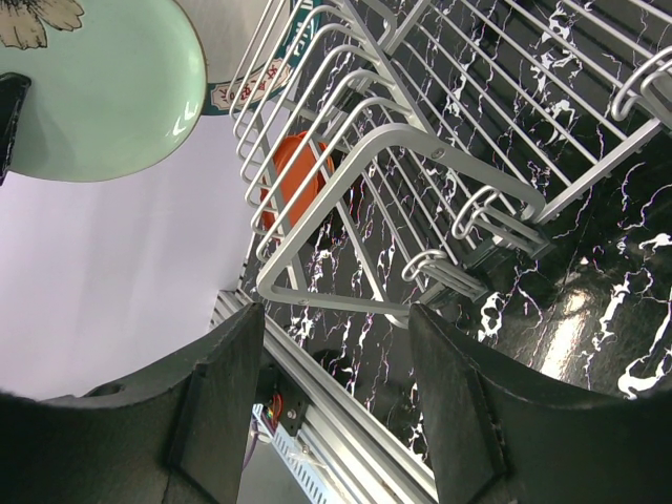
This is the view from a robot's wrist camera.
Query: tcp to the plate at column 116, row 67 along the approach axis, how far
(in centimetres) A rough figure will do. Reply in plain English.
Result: 25 centimeters ahead.
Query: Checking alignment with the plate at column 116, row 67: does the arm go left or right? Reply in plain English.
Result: Left, that's it.
